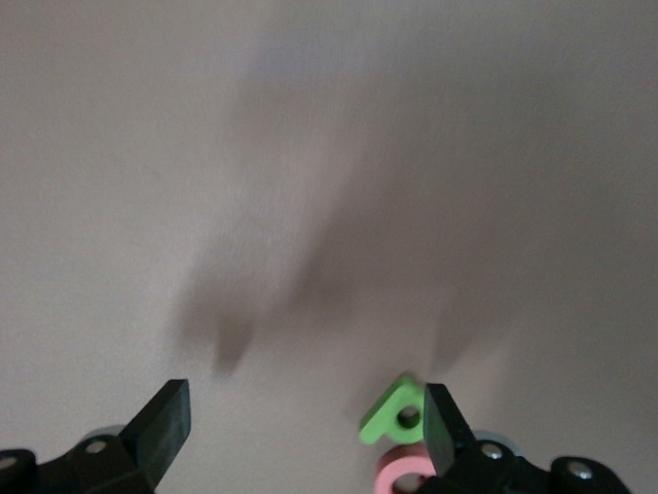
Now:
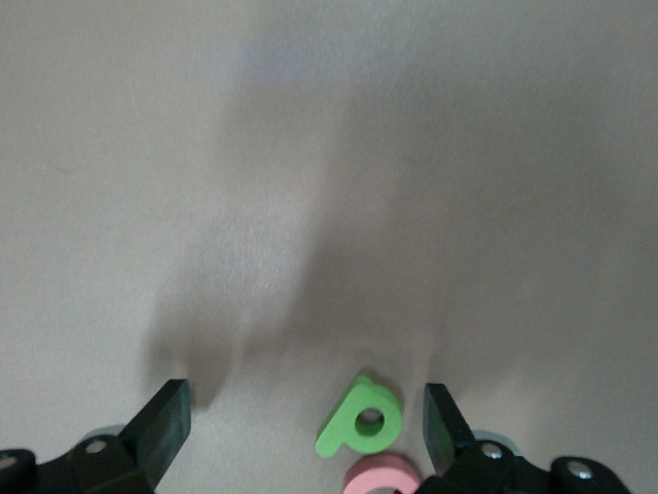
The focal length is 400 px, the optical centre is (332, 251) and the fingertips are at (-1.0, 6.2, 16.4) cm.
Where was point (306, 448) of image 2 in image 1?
[349, 434]
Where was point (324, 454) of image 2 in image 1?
[366, 441]
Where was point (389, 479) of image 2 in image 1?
[420, 466]
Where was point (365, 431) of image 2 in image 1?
[403, 425]
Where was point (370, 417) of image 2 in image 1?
[408, 413]
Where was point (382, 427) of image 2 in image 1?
[418, 423]
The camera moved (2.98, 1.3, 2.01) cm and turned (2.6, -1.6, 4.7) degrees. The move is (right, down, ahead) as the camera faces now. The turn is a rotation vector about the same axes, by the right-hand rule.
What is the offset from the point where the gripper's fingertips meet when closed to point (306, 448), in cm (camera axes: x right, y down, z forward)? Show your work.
Match in image 1: (349, 434)
Lens distortion: small
Without the rotation = (349, 434) rotated by (-2.6, 1.6, -4.7) degrees = (377, 454)
Parallax in x = 377 − 306 = 71 px
Pixels from centre = 377 − 332 = 45 px
Depth = (focal length × move right − pixels from centre × move ahead) ÷ parallax = (400 × 2.98 − 45 × 2.01) ÷ 71 = (1192 − 90.45) ÷ 71 = 1101.55 ÷ 71 = 15.5 cm
Right of the camera = (x − centre x) × depth ÷ focal length = (306 − 332) × 15.5 ÷ 400 = -1.0 cm
Down from the camera = (y − centre y) × depth ÷ focal length = (448 − 251) × 15.5 ÷ 400 = 7.6 cm
From the fingertips = (right, down, depth) − fingertips = (-1.0, 7.6, 15.5) − (-1.0, 6.2, 16.4) = (0.0, 1.4, -0.9) cm
Between the fingers? maybe
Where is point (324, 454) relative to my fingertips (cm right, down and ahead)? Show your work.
Match in image 1: (366, 441)
Lens distortion: small
Without the rotation = (366, 441) rotated by (-2.6, 1.6, -4.7) degrees = (395, 460)
Parallax in x = 395 − 324 = 71 px
Pixels from centre = 395 − 332 = 63 px
Depth = (focal length × move right − pixels from centre × move ahead) ÷ parallax = (400 × 2.98 − 63 × 2.01) ÷ 71 = (1192 − 126.63) ÷ 71 = 1065.37 ÷ 71 = 15.0 cm
Right of the camera = (x − centre x) × depth ÷ focal length = (324 − 332) × 15.0 ÷ 400 = -0.3 cm
Down from the camera = (y − centre y) × depth ÷ focal length = (454 − 251) × 15.0 ÷ 400 = 7.6 cm
From the fingertips = (right, down, depth) − fingertips = (-0.3, 7.6, 15.0) − (-1.0, 6.2, 16.4) = (0.7, 1.4, -1.4) cm
Between the fingers? maybe
